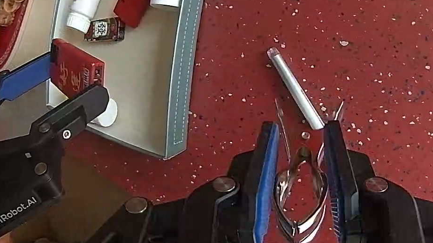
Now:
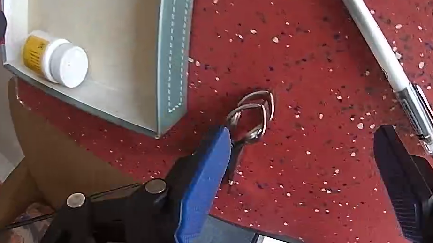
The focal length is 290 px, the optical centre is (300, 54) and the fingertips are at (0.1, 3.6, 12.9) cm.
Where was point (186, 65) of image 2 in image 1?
[186, 116]
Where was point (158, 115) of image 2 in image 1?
[166, 145]
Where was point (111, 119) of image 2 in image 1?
[132, 147]
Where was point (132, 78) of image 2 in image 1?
[149, 121]
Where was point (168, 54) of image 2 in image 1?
[175, 106]
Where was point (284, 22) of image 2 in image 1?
[248, 88]
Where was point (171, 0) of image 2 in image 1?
[178, 72]
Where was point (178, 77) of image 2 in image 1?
[181, 122]
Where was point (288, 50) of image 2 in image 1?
[251, 107]
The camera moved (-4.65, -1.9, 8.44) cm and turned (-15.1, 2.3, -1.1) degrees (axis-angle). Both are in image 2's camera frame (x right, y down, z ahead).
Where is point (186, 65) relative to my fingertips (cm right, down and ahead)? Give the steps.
Match in image 1: (186, 116)
Lens distortion: too large to triangulate
Depth by eye ≈ 17.2 cm
Right of the camera ≈ -7.2 cm
Down from the camera ≈ 0.7 cm
From the fingertips = (right, down, depth) - fingertips = (-7.2, 0.7, 17.2) - (0.1, 3.6, 12.9) = (-7.3, -2.9, 4.3) cm
Is that point where the fingertips would close? no
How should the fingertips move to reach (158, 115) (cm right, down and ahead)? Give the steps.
Match in image 1: (166, 145)
Lens distortion: too large to triangulate
Depth by eye ≈ 14.5 cm
Right of the camera ≈ -7.9 cm
Down from the camera ≈ 3.4 cm
From the fingertips = (right, down, depth) - fingertips = (-7.9, 3.4, 14.5) - (0.1, 3.6, 12.9) = (-8.0, -0.2, 1.6) cm
Is that point where the fingertips would close? no
